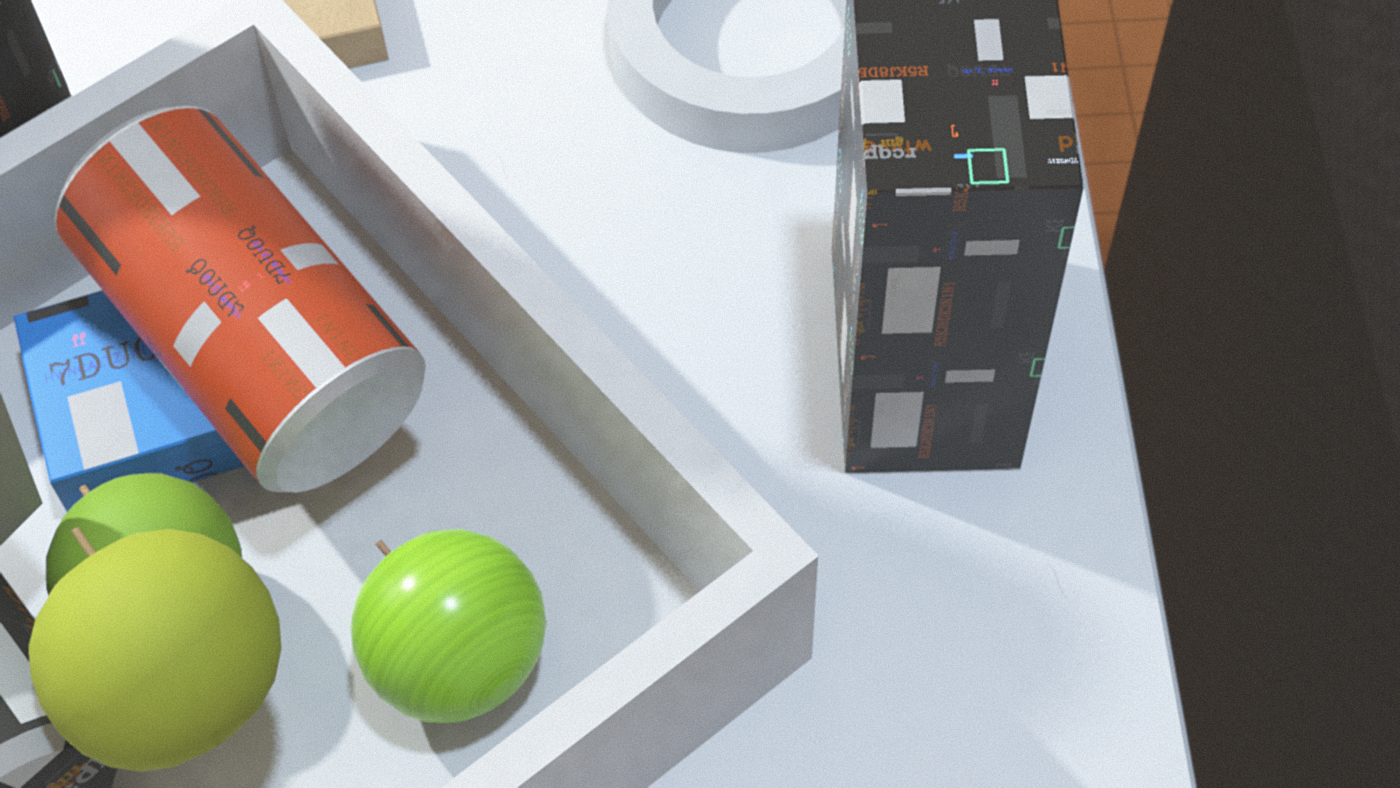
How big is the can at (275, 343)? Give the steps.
True size: about 13.3 cm
Edge pixels: (101, 139), (370, 454)
Size in pixels = sqrt((370 - 101)^2 + (454 - 139)^2) = 414 px
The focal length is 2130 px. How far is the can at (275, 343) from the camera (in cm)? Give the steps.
Depth = focal length * true size / size in pixels = 2130 * 13.3 / 414 = 68.4 cm
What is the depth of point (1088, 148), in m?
1.659
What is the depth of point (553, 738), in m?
0.612
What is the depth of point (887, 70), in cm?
62.2
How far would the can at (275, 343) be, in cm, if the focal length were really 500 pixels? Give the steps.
Depth = focal length * true size / size in pixels = 500 * 13.3 / 414 = 16.1 cm
